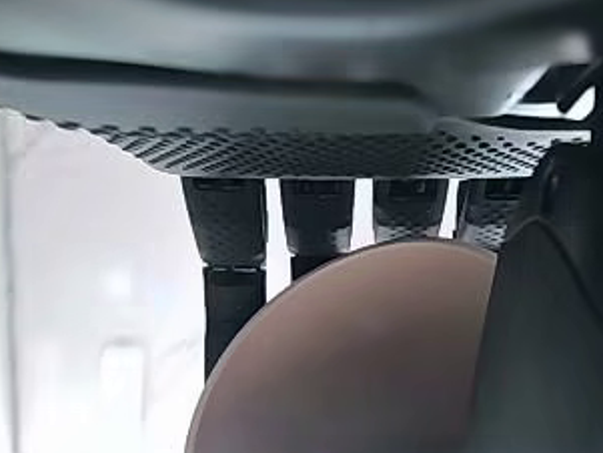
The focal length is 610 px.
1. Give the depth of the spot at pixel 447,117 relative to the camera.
Estimated at 3.0 in.
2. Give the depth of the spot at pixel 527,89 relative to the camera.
Estimated at 2.7 in.
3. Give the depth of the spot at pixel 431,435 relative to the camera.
Estimated at 5.3 in.
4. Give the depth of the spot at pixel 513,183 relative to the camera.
Estimated at 5.6 in.
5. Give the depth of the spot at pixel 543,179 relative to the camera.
Estimated at 2.7 in.
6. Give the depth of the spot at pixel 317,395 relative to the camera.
Estimated at 5.7 in.
